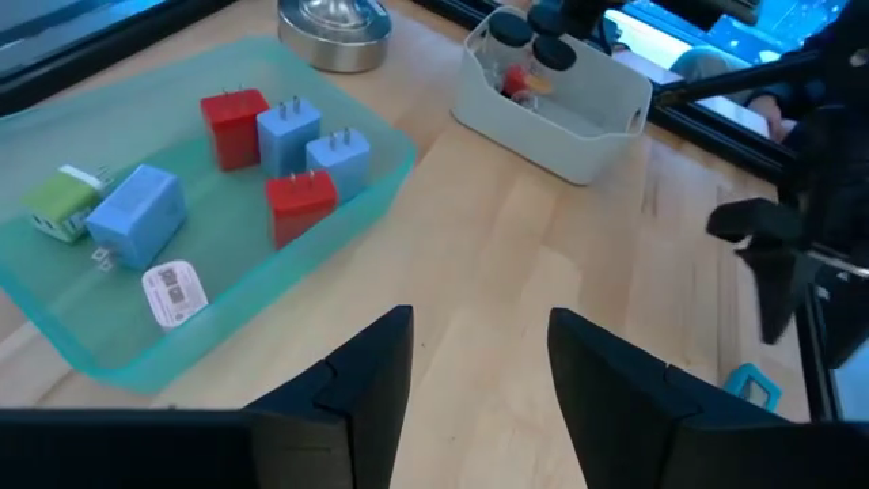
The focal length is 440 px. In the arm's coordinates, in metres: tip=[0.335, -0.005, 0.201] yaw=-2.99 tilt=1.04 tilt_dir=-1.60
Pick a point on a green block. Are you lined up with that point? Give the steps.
Green block: pixel (61, 201)
Spot straight below the gripper: (354, 481)
Error right in the picture: about -0.214 m
Error up in the picture: about 0.145 m
Picture right, in the arm's axes = (cos(yaw), sin(yaw)) = (cos(-2.99), sin(-2.99)) = (-0.989, -0.151)
Picture up, in the arm's axes = (-sin(yaw), cos(yaw)) = (0.151, -0.989)
Move = error right * picture right + error up * picture up = -0.214 * (-0.989, -0.151) + 0.145 * (0.151, -0.989) = (0.234, -0.111) m
Goal = tip + move = (0.335, -0.005) + (0.234, -0.111) = (0.569, -0.116) m
Distance to move = sqrt(0.234^2 + (-0.111)^2) = 0.259 m
Lined up (within 0.02 m)? 0.259 >= 0.02, so no
